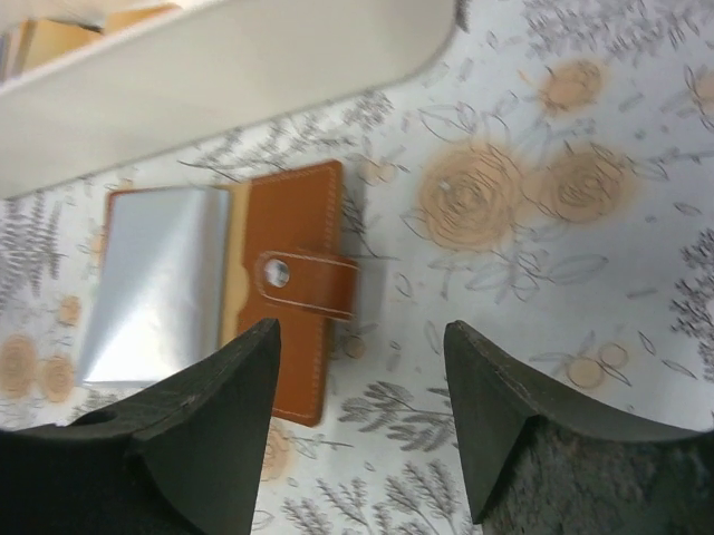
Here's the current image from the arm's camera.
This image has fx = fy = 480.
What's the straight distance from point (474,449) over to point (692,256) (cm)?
Approximately 10.7 centimeters.

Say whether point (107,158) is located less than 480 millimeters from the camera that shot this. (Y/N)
Y

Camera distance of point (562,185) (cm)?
Looks like 17.7 centimeters.

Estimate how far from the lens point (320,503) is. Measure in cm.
It's roughly 19.9 centimeters from the lens.

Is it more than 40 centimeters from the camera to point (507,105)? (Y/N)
N

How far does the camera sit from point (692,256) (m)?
It's 0.157 meters away.

